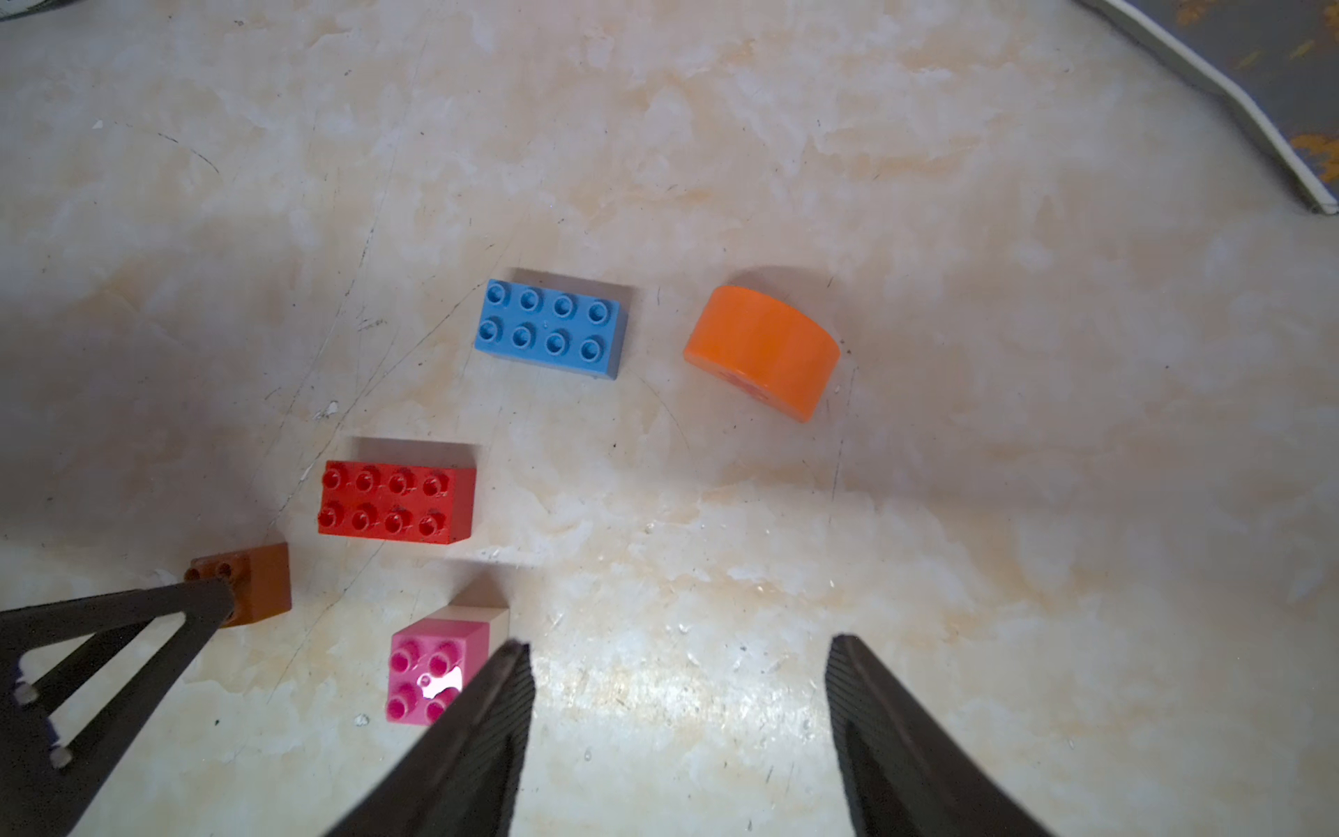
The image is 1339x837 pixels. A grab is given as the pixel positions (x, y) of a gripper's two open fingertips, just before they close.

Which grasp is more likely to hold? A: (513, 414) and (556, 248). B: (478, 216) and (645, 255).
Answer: A

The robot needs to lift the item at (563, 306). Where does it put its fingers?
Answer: [[544, 393], [568, 277]]

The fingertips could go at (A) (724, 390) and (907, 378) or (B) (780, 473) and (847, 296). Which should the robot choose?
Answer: B

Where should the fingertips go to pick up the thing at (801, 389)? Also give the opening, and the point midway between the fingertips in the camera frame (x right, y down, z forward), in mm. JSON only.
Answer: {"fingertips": [[720, 421], [794, 292]], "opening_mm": 65, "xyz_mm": [38, -24, 215]}

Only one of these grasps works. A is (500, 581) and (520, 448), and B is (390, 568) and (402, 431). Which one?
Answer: B

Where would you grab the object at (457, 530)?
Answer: [[400, 559], [413, 440]]

